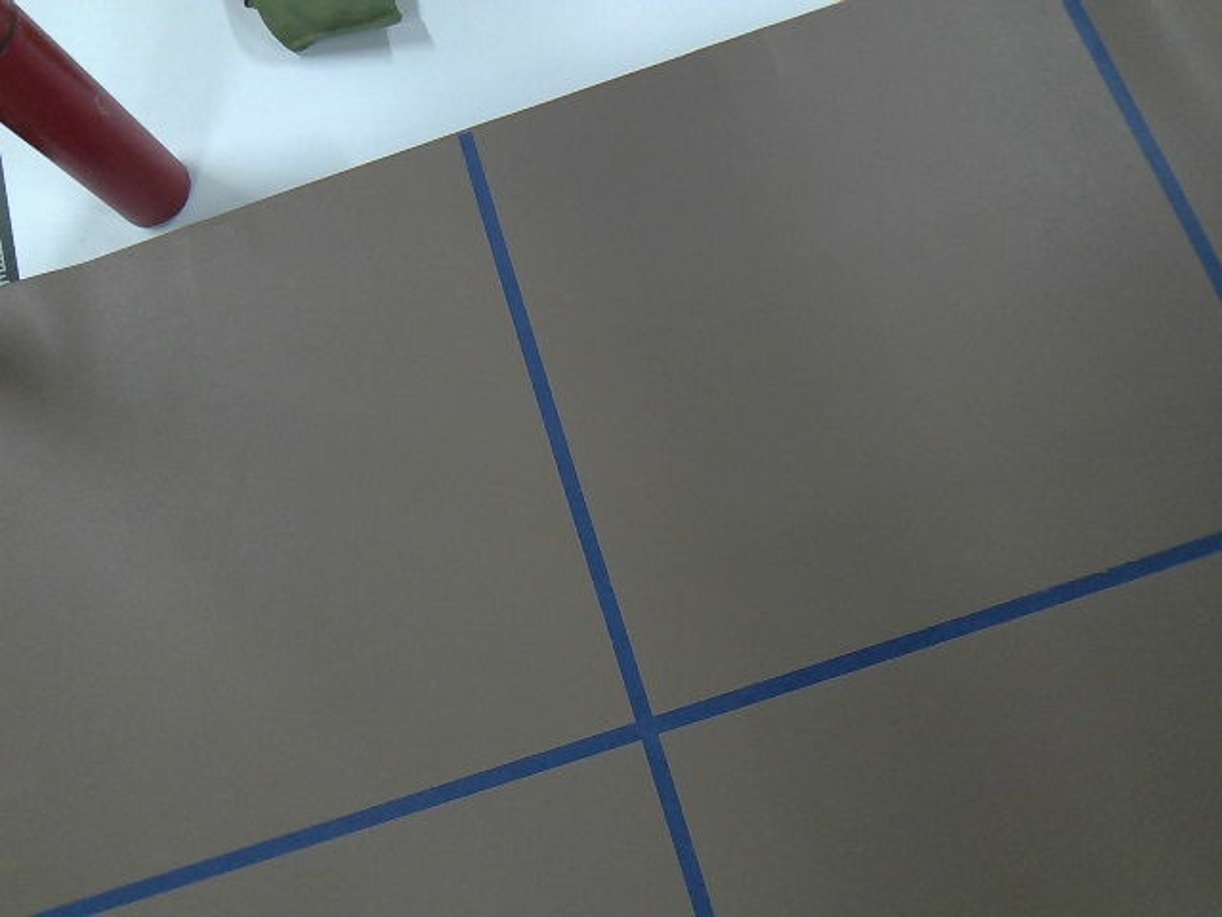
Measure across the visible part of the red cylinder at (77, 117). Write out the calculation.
Actual size ≈ 6.0 cm
Opposite edges: (44, 153), (103, 91)
Size in pixels = √((103 − 44)² + (153 − 91)²) = 86 px
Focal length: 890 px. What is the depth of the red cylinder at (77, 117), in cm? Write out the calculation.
Depth = focal length × actual size ÷ size in pixels = 890 × 6.0 ÷ 86 = 62.1 cm
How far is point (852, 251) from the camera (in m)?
0.55
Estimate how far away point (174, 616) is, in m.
0.54
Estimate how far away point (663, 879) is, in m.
0.48
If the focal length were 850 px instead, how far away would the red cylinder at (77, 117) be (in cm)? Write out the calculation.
Depth = focal length × actual size ÷ size in pixels = 850 × 6.0 ÷ 86 = 59.3 cm
